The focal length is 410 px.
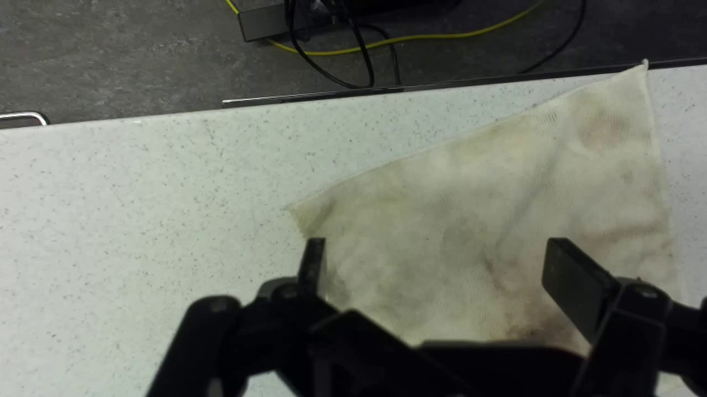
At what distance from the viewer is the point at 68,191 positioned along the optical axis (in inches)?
12.04

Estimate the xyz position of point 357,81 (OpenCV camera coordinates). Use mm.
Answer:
(6, -338, 1161)

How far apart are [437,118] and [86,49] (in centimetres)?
119.9

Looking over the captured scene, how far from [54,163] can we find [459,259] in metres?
0.318

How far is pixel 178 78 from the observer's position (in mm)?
1153

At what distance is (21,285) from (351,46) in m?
0.987

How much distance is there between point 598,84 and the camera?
30.2cm

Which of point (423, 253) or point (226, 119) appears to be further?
point (423, 253)

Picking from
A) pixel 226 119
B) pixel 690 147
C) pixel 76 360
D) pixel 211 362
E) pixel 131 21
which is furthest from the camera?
pixel 131 21

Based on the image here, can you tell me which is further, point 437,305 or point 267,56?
point 267,56

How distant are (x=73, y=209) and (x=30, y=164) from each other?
0.141 feet

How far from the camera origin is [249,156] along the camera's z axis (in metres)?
0.306

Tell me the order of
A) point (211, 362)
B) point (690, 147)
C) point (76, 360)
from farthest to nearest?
point (76, 360)
point (690, 147)
point (211, 362)

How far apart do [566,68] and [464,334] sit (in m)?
1.098

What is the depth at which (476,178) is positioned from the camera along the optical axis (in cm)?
31.6

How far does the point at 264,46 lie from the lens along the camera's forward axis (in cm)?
113.6

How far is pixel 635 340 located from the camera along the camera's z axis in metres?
0.088

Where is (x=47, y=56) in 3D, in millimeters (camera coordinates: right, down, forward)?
(-852, -396, 1125)

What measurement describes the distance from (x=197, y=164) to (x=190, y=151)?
11 millimetres

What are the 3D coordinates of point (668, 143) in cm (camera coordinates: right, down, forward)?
(24.5, -4.4, 31.8)

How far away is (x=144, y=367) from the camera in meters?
0.345

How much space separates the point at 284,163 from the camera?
30.9cm

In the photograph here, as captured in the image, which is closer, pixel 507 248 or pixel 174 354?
pixel 174 354
